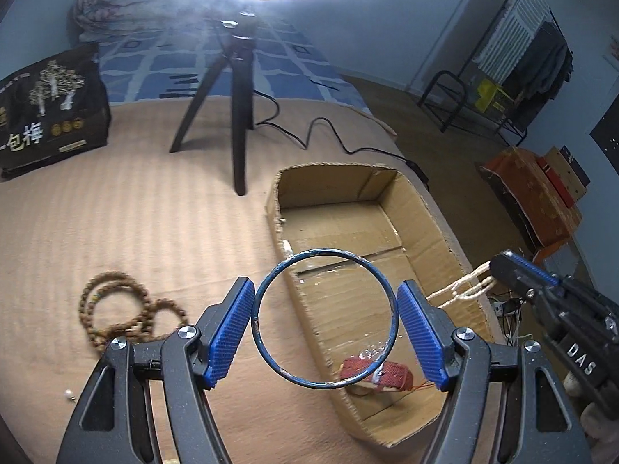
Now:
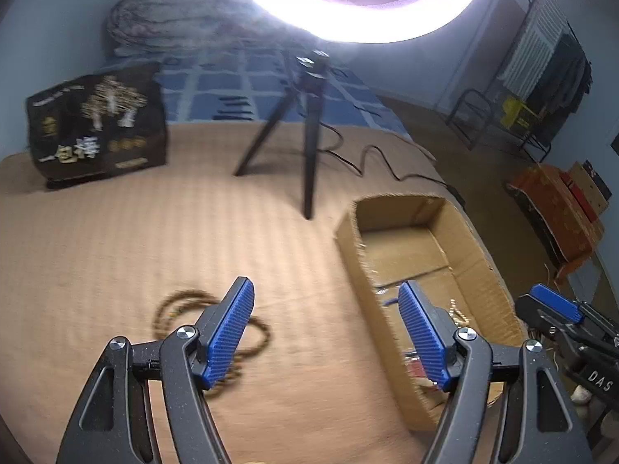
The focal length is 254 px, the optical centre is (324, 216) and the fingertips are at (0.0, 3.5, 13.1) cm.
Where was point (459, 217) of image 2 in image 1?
[413, 191]
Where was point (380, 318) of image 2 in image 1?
[301, 307]
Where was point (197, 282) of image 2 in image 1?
[119, 264]
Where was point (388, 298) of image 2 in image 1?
[320, 283]
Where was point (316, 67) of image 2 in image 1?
[240, 28]
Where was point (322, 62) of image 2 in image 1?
[247, 23]
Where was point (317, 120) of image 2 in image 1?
[249, 88]
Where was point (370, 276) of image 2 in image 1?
[286, 255]
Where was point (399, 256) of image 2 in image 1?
[341, 234]
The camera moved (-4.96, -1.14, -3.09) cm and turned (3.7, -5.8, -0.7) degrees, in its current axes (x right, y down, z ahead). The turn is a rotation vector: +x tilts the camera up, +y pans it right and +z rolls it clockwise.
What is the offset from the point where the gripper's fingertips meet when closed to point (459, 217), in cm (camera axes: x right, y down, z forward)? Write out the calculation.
In image 1: (413, 191)
Lens distortion: too large to triangulate
Estimated depth ≈ 31.2 cm
Right of the camera ≈ 18.6 cm
Down from the camera ≈ 0.1 cm
Offset = (right, down, depth) - fingertips = (18.6, 0.1, 31.2) - (0.0, 3.5, 13.1) = (18.6, -3.4, 18.1) cm
Between the fingers? no
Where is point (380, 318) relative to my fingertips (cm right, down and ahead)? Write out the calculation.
In image 1: (301, 307)
Lens distortion: too large to triangulate
Estimated depth ≈ 21.0 cm
Right of the camera ≈ 5.0 cm
Down from the camera ≈ 9.2 cm
Offset = (right, down, depth) - fingertips = (5.0, 9.2, 21.0) - (0.0, 3.5, 13.1) = (5.0, 5.7, 7.9) cm
Between the fingers? no
